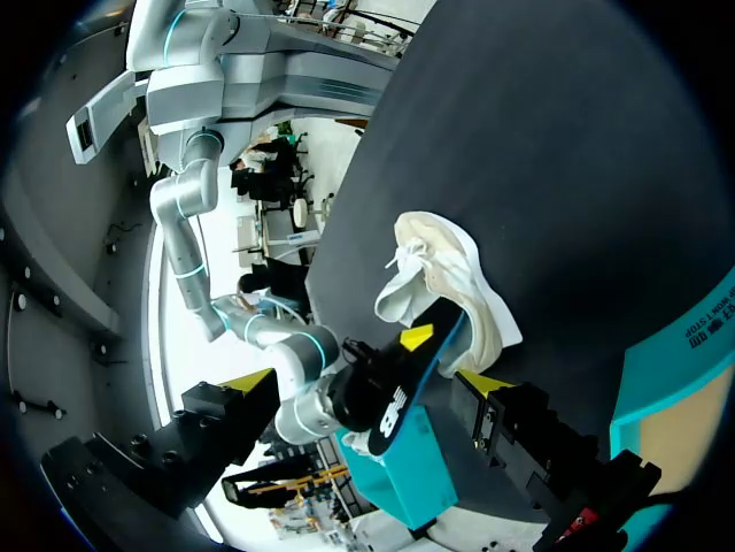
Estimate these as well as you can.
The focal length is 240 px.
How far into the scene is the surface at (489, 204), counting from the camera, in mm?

300 mm

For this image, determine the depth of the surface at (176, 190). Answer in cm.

42.3 cm

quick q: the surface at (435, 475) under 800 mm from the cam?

Yep

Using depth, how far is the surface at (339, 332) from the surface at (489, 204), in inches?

28.1 in

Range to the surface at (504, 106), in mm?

230 mm

